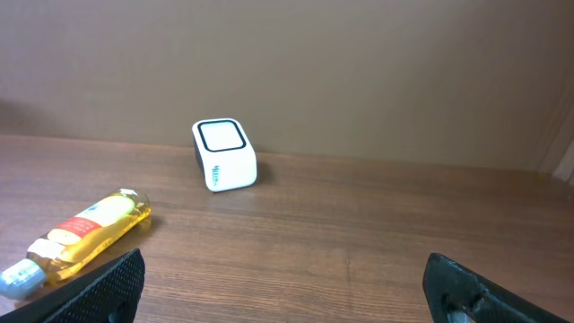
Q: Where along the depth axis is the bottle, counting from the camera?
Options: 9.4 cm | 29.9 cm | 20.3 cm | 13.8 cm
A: 29.9 cm
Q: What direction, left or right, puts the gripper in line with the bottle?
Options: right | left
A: left
